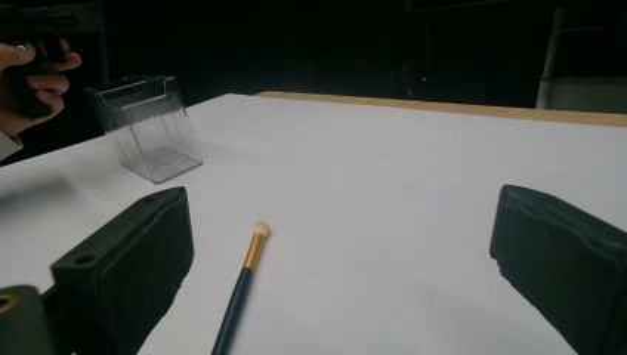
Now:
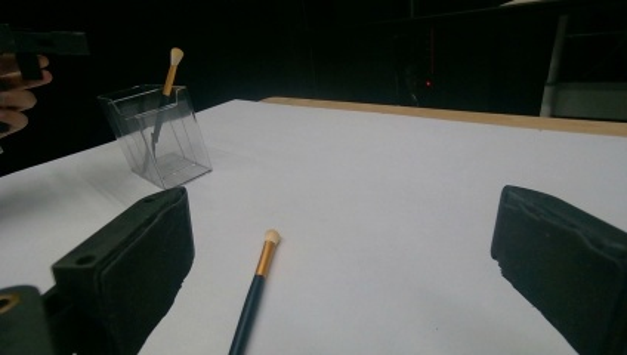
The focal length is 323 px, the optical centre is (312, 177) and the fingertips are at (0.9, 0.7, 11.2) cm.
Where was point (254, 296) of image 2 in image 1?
[242, 290]
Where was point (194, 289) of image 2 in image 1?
[185, 285]
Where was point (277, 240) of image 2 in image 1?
[267, 232]
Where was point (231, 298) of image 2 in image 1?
[218, 292]
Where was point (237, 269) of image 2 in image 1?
[225, 263]
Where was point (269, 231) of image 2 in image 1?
[259, 223]
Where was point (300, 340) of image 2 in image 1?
[289, 335]
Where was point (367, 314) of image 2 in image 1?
[359, 308]
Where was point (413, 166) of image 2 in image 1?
[408, 158]
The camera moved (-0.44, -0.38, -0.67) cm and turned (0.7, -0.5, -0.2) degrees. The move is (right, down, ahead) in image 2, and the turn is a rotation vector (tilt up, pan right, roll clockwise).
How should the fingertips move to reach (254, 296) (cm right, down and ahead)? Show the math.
In image 1: (242, 290)
Lens distortion: small
Corrected for the turn = (242, 290) rotated by (-0.7, 0.5, 0.2) degrees = (244, 294)
Parallax in x = 244 − 254 = -10 px
Pixels from centre = 244 − 312 = -68 px
Depth = (focal length × move right − pixels from centre × move ahead) ÷ parallax = (323 × (-0.44) − (-68) × (-0.67)) ÷ (-10) = (-142.12 − 45.56) ÷ (-10) = -187.68 ÷ (-10) = 18.8 cm
Right of the camera = (x − centre x) × depth ÷ focal length = (254 − 312) × 18.8 ÷ 323 = -3.4 cm
Down from the camera = (y − centre y) × depth ÷ focal length = (296 − 177) × 18.8 ÷ 323 = 6.9 cm
Offset = (right, down, depth) − fingertips = (-3.4, 6.9, 18.8) − (0.9, 0.7, 11.2) = (-4.3, 6.2, 7.6) cm
Between the fingers? no
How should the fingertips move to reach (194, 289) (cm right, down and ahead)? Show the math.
In image 1: (185, 285)
Lens distortion: small
Corrected for the turn = (185, 285) rotated by (-0.7, 0.5, 0.2) degrees = (187, 289)
Parallax in x = 187 − 194 = -7 px, too small to triangulate
Estimated depth ≈ 21.0 cm
Right of the camera = (x − centre x) × depth ÷ focal length = (194 − 312) × 21.0 ÷ 323 = -7.7 cm
Down from the camera = (y − centre y) × depth ÷ focal length = (289 − 177) × 21.0 ÷ 323 = 7.3 cm
Offset = (right, down, depth) − fingertips = (-7.7, 7.3, 21.0) − (0.9, 0.7, 11.2) = (-8.6, 6.6, 9.8) cm
Between the fingers? no
